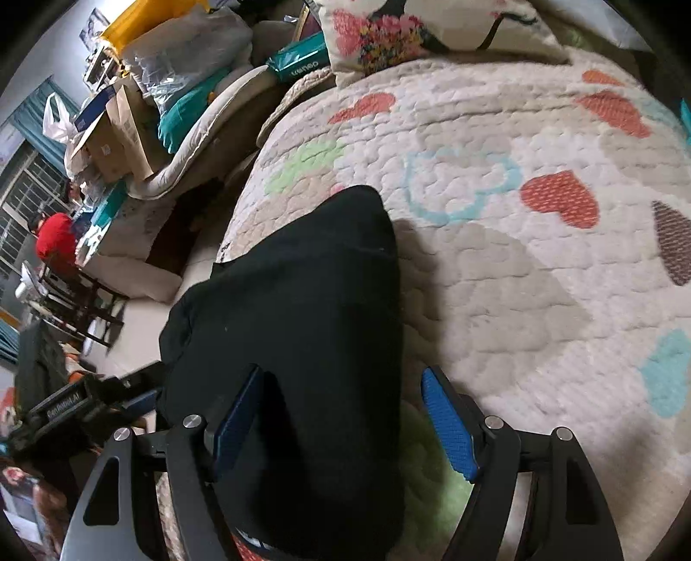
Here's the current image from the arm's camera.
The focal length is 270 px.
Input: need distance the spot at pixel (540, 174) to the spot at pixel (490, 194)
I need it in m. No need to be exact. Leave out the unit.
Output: 0.05
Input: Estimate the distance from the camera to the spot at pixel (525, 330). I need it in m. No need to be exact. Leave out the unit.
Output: 0.12
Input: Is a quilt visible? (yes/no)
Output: yes
